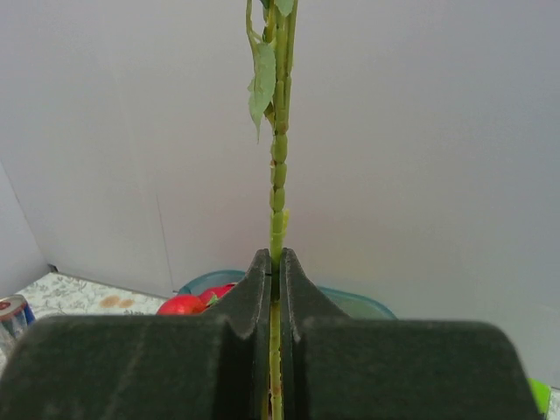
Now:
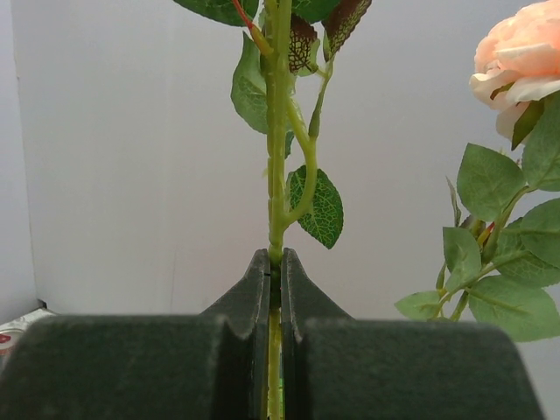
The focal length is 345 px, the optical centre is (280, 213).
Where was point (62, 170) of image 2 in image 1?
[26, 133]
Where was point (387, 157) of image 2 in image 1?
[349, 49]
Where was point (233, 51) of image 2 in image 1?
out of view
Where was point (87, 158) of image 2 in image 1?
[45, 116]
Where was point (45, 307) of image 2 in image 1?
[55, 270]
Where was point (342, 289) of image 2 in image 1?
[326, 205]
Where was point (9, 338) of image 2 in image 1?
[8, 304]
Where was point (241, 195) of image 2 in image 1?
[205, 125]
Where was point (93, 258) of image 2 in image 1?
[82, 217]
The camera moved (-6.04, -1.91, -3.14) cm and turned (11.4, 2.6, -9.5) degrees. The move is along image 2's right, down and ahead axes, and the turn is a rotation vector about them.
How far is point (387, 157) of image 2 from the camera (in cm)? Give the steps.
Same point in image 1: (349, 49)
Lens distortion: small
With the camera's turn undone = (349, 49) rotated by (-11.4, -2.6, 9.5) degrees = (348, 139)
Disparity in x = 348 - 387 = -39 px
Pixels from centre = 348 - 280 = 68 px
Depth = (focal length * move right - pixels from centre * move ahead) / disparity = (345 * (-6.04) - 68 * (-3.14)) / (-39) = (-2083.8 - (-213.52)) / (-39) = -1870.28 / (-39) = 48.0 cm
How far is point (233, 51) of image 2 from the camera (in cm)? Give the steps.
Same point in image 1: out of view, so can't triangulate
Depth by eye ~ 54.1 cm
